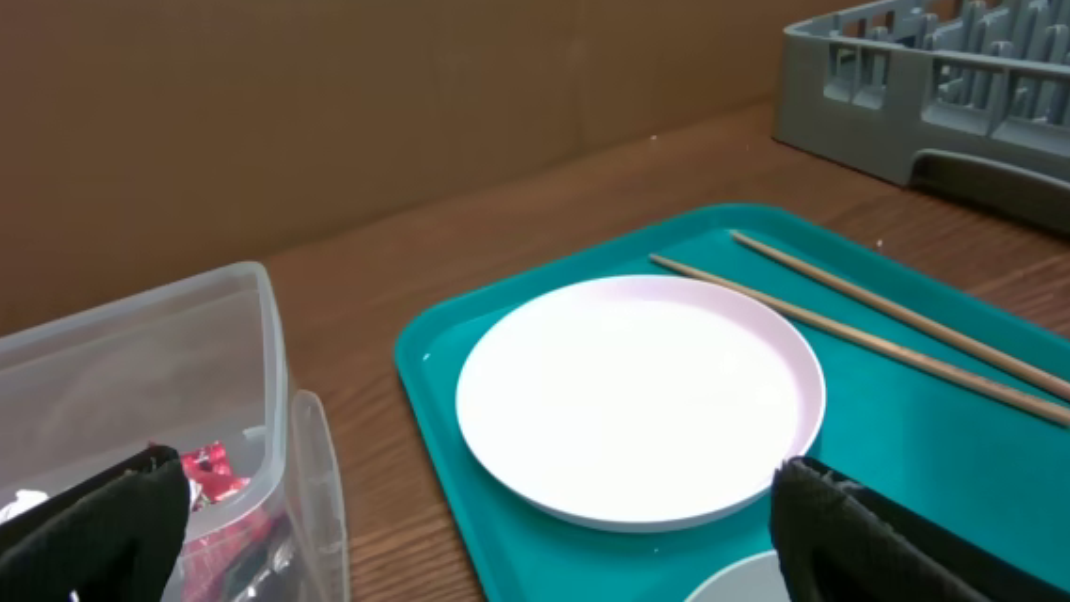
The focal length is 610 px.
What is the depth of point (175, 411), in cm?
36.0
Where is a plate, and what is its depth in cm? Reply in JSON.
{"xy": [642, 382], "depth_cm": 34.0}
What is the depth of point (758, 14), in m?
0.658
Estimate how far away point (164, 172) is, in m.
0.540
